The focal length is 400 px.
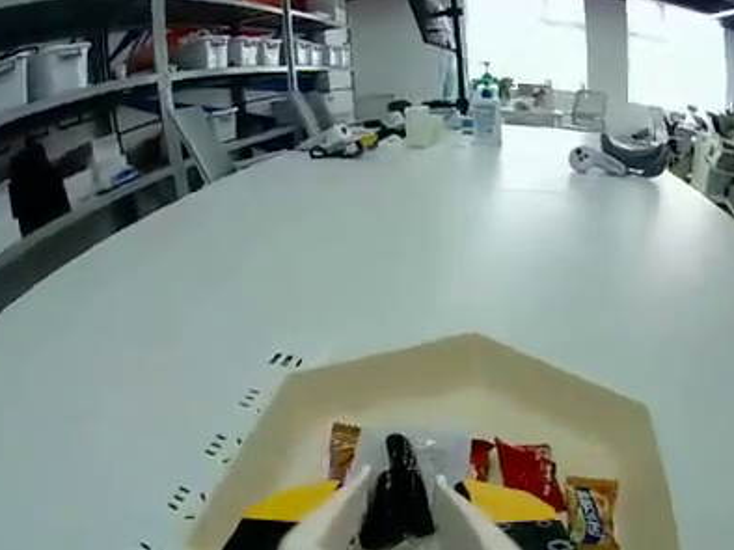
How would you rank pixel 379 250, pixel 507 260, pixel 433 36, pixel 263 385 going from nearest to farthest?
pixel 263 385 < pixel 507 260 < pixel 379 250 < pixel 433 36

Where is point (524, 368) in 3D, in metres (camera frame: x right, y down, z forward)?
(0.086, 0.050, 0.198)

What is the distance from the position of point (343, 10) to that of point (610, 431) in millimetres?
4882

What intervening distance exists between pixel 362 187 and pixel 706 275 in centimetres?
56.6

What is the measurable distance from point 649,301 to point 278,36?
3.775 m

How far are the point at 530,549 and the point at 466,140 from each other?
1.228m

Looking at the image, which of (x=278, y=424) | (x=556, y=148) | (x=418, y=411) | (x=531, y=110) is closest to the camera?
(x=278, y=424)

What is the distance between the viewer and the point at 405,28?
4389 millimetres

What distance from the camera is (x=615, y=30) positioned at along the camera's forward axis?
3768 millimetres

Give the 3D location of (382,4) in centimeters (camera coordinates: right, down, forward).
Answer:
(12.7, -362.9, 436.4)

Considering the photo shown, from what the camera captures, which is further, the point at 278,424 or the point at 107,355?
the point at 107,355

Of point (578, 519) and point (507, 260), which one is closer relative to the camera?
point (578, 519)

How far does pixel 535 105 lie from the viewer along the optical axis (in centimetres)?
290.6

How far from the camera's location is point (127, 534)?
147 millimetres

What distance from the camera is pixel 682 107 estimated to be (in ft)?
12.275

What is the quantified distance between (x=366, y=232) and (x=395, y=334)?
8.82 inches

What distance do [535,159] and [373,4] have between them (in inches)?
192.87

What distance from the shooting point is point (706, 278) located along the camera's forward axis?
1.014 ft

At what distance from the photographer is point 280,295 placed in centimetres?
36.5

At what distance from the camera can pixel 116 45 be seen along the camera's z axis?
6.072 ft

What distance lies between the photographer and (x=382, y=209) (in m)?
0.567

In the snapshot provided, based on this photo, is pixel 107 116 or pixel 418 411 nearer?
pixel 418 411

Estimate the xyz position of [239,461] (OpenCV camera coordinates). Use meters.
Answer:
(-0.059, 0.082, 0.157)
